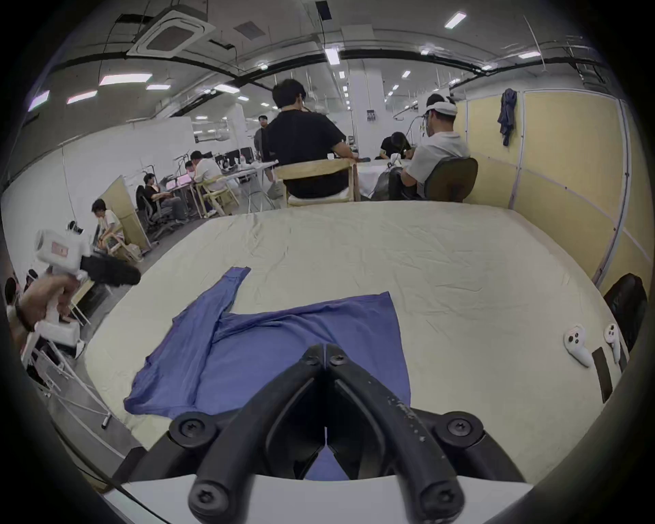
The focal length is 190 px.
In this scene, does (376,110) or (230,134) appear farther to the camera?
(230,134)

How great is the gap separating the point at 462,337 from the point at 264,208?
2047 mm

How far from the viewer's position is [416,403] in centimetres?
22.7

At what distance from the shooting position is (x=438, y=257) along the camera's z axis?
20.26 inches

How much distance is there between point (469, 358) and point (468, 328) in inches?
2.72

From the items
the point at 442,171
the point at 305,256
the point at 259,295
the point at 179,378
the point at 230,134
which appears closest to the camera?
the point at 179,378

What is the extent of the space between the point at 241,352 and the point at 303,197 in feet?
3.914

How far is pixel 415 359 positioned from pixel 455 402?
0.109 m

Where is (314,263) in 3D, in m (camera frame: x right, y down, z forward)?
(-0.039, 0.002, 0.571)

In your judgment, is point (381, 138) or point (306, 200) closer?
point (306, 200)

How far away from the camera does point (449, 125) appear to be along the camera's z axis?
0.840m

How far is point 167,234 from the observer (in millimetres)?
2771

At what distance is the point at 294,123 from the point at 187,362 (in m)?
1.299

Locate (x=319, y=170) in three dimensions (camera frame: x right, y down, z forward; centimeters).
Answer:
(-4.8, -54.9, 106.9)

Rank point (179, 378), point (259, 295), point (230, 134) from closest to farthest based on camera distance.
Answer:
point (179, 378) < point (259, 295) < point (230, 134)

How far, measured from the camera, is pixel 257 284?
0.521m

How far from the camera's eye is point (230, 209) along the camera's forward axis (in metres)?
3.193

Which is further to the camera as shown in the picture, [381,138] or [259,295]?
[381,138]

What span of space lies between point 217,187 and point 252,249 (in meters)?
2.912

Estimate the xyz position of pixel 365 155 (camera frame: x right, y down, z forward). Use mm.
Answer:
(1239, -3502, 5633)

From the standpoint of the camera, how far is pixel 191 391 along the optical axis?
0.257 metres

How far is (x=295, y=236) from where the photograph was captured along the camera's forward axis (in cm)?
73.4

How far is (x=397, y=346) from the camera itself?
318 mm
